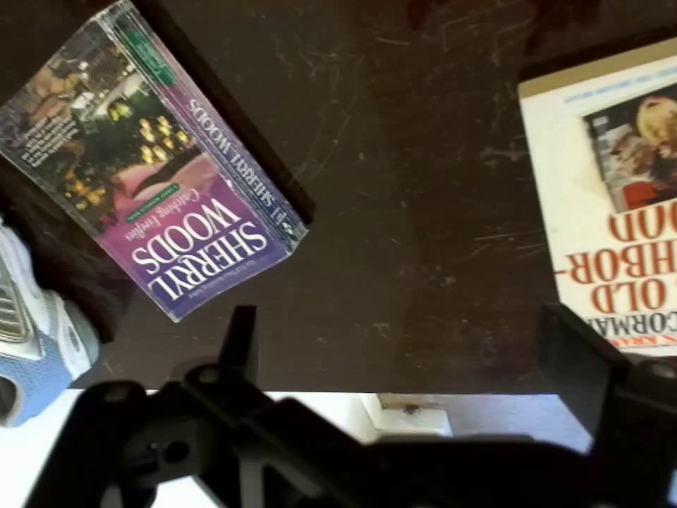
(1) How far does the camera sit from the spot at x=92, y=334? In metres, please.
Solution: 0.50 m.
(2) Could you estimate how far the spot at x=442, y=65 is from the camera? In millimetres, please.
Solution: 265 mm.
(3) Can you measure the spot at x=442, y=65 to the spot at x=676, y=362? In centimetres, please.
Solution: 23 cm.
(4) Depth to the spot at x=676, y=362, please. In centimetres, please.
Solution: 33 cm.
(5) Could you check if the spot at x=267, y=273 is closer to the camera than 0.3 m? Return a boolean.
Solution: False
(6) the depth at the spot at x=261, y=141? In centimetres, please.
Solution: 32 cm.
